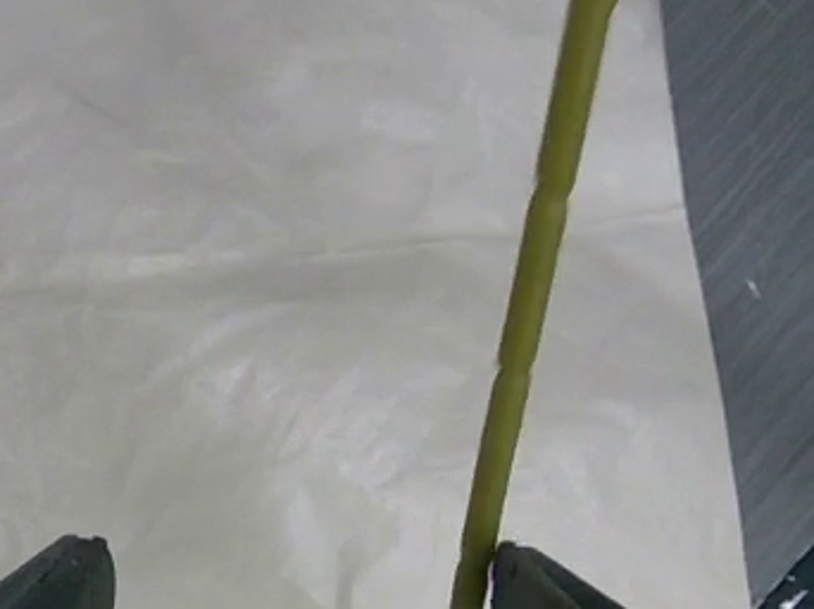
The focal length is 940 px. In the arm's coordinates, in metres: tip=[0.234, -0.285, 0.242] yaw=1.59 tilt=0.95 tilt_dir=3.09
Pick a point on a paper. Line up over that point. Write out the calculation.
Paper: pixel (15, 205)
Going straight down, the gripper lands at: (248, 529)
Gap right in the image ≈ -0.092 m
Gap up in the image ≈ 0.126 m
Image right, in the arm's axes = (cos(yaw), sin(yaw)) = (cos(1.59), sin(1.59)) = (-0.019, 1.000)
Image up, in the arm's axes = (-sin(yaw), cos(yaw)) = (-1.000, -0.019)
Move = gap right * image right + gap up * image up = -0.092 * (-0.019, 1.000) + 0.126 * (-1.000, -0.019) = (-0.124, -0.094) m
Goal = tip + move = (0.234, -0.285) + (-0.124, -0.094) = (0.110, -0.379) m
Length of the move = sqrt((-0.124)^2 + (-0.094)^2) = 0.156 m
Lined up already (within 0.02 m)? 0.156 >= 0.02, so no
